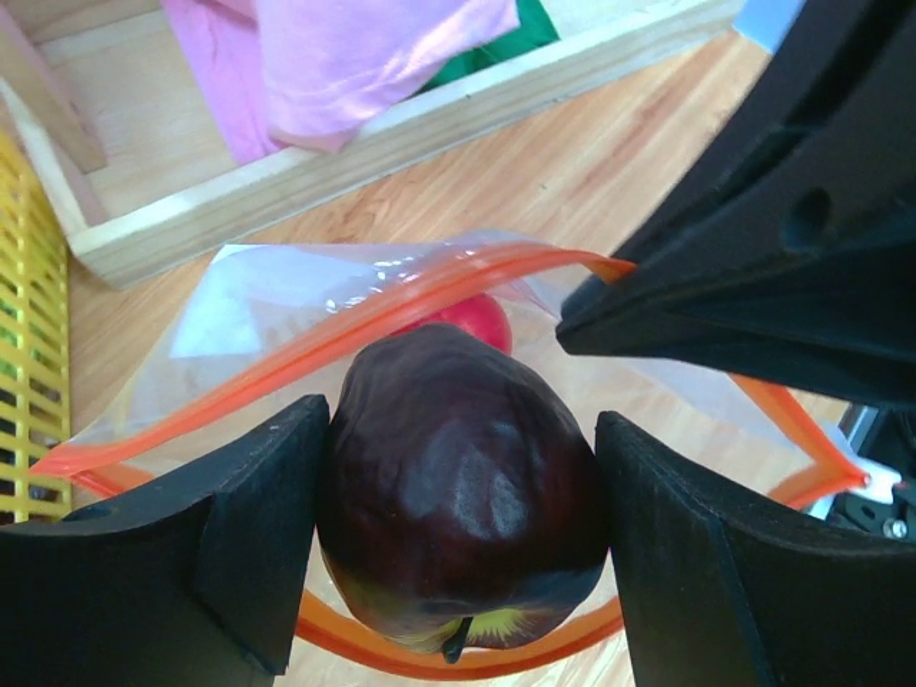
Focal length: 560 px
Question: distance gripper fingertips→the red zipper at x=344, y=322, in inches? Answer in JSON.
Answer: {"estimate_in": 2.1}

